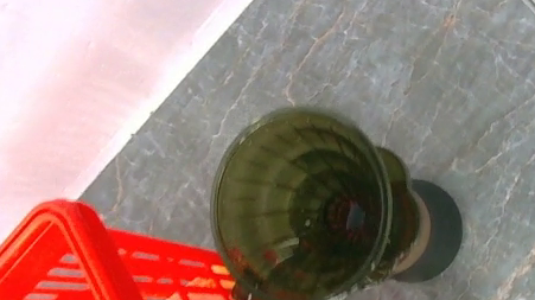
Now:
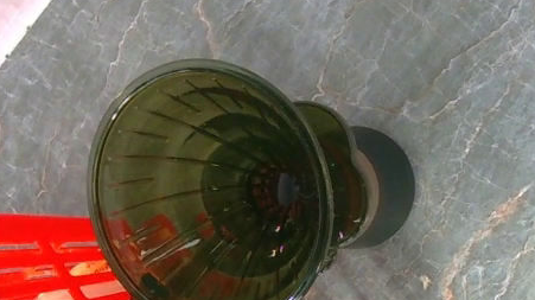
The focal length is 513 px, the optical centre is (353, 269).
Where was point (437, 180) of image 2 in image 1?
[482, 224]
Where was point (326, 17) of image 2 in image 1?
[389, 94]
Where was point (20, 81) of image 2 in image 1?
[141, 152]
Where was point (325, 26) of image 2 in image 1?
[388, 101]
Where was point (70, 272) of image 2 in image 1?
[181, 282]
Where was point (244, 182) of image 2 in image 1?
[322, 208]
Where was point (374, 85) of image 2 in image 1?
[427, 147]
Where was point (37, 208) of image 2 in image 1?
hidden
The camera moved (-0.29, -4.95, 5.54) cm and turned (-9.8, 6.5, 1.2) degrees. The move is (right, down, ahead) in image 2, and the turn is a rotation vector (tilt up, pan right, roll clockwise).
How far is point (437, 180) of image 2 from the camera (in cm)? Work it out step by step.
Match in image 1: (482, 224)
Lens distortion: small
With the camera's turn undone = (482, 224) rotated by (9.8, -6.5, -1.2) degrees = (423, 133)
Disparity in y = 133 - 180 = -47 px
Pixels from centre = 133 - 269 = -136 px
Depth = (focal length · move down - pixels from centre · move ahead) / disparity = (513 · (-4.95) - (-136) · 5.54) / (-47) = (-2539.35 - (-753.44)) / (-47) = -1785.91 / (-47) = 38.0 cm
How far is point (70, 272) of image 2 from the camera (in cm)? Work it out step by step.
Match in image 1: (181, 282)
Lens distortion: small
With the camera's turn undone = (181, 282) rotated by (9.8, -6.5, -1.2) degrees = (111, 197)
Disparity in y = 197 - 272 = -75 px
Pixels from centre = 197 - 269 = -72 px
Depth = (focal length · move down - pixels from centre · move ahead) / disparity = (513 · (-4.95) - (-72) · 5.54) / (-75) = (-2539.35 - (-398.88)) / (-75) = -2140.47 / (-75) = 28.5 cm
